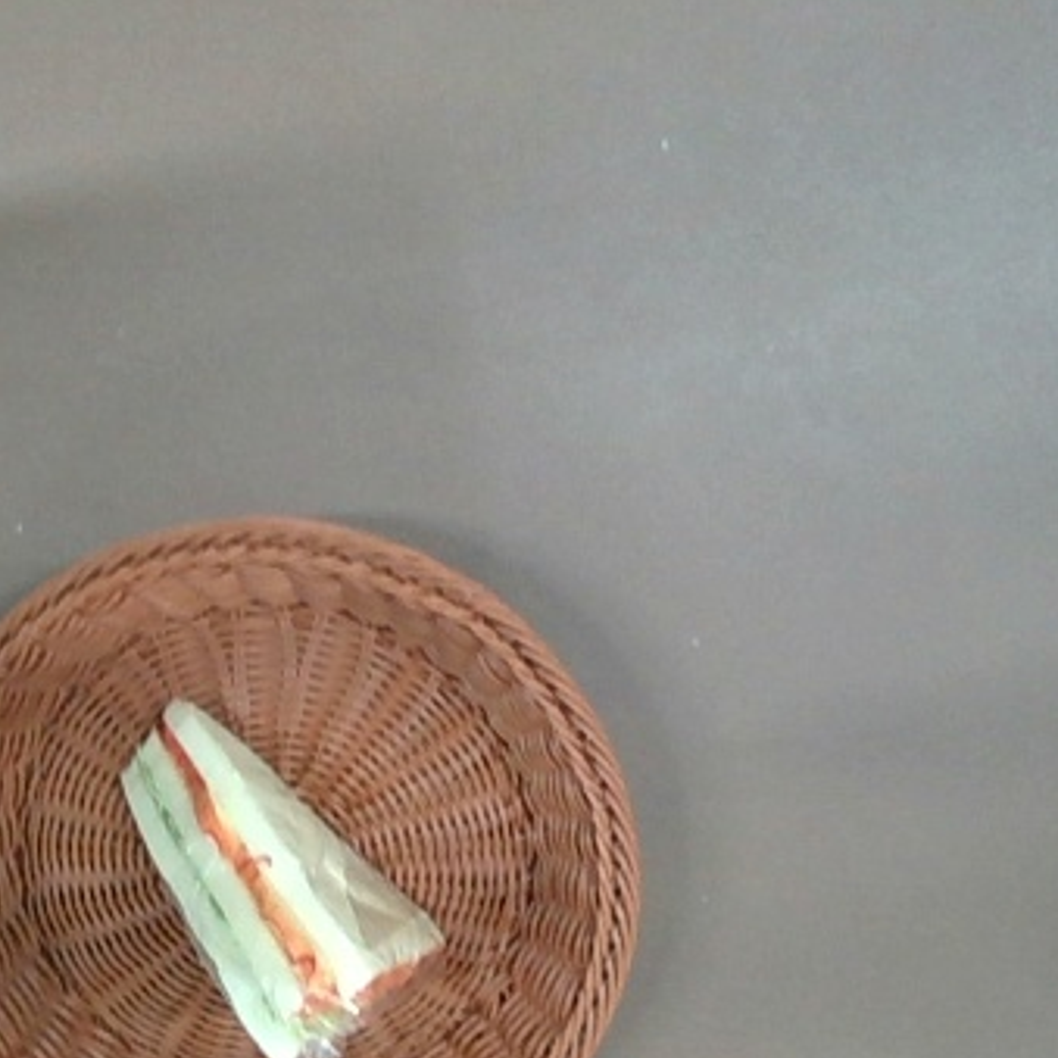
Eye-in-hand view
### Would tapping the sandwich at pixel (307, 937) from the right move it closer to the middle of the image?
no

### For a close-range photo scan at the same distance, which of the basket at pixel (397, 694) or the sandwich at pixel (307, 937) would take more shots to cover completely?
the basket

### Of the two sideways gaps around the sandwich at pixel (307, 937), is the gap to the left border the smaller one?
yes

